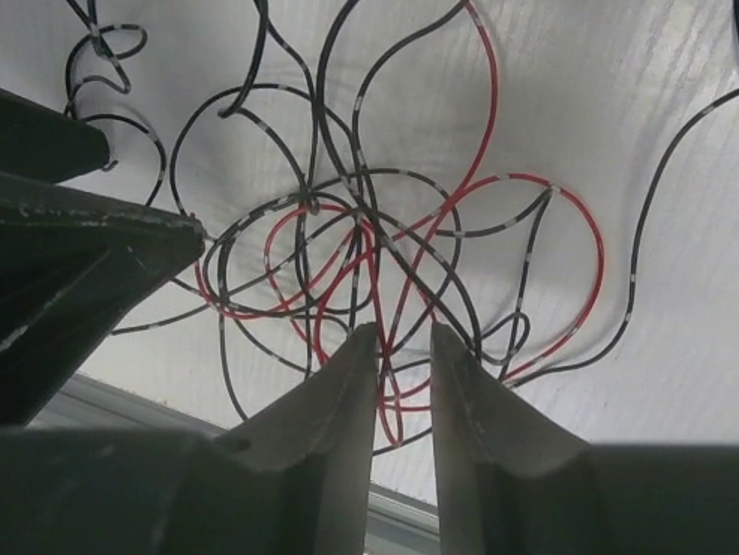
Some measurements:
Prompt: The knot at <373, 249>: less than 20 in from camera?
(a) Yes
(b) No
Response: a

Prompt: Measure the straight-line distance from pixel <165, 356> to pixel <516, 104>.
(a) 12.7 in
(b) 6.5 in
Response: b

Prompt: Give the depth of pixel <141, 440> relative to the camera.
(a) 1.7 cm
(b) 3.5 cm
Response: b

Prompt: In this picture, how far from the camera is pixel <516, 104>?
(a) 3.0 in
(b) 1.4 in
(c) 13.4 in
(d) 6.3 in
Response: d

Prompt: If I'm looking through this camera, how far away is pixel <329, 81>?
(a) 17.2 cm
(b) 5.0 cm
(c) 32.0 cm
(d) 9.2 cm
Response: a

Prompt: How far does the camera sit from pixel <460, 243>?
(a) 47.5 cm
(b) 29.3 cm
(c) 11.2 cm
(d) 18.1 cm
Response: d

